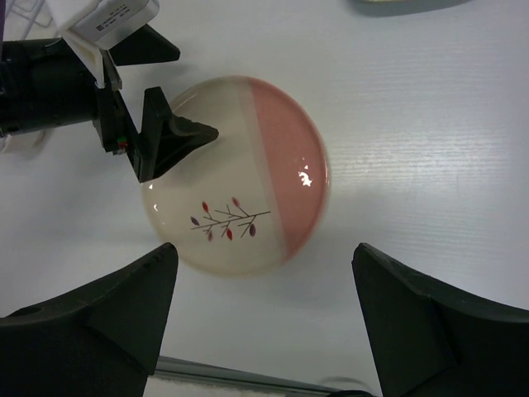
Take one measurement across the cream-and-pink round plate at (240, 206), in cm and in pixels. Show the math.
True span ≈ 20.6 cm
Opposite edges: (207, 271), (272, 86)
Apparent span = √((272 − 207)² + (271 − 86)²) = 196 px
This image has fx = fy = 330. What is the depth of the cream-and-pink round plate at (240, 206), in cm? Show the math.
Depth = focal length × true span ÷ apparent span = 330 × 20.6 ÷ 196 = 34.7 cm
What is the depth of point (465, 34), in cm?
28.8
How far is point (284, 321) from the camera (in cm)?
34.8
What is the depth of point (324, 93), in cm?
32.4
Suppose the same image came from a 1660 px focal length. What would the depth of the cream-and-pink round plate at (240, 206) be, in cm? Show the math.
Depth = focal length × true span ÷ apparent span = 1660 × 20.6 ÷ 196 = 174.5 cm
